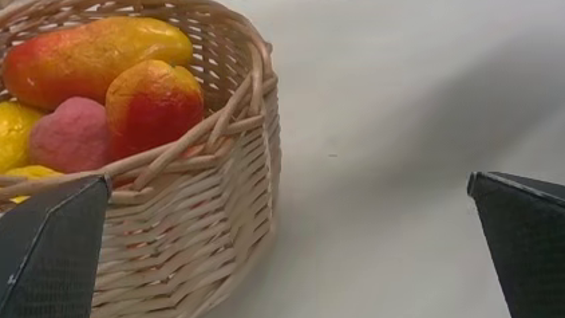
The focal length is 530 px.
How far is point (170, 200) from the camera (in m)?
0.204
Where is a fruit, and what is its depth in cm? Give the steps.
Location: (74, 62)
Endpoints: (6, 85), (188, 39)
Apparent span = sqrt((188 - 6)^2 + (85 - 39)^2) = 188 px
True span: about 11.2 cm
Distance = focal length * true span / apparent span = 530 * 11.2 / 188 = 31.6 cm
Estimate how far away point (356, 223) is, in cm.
30.2
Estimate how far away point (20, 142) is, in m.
0.304
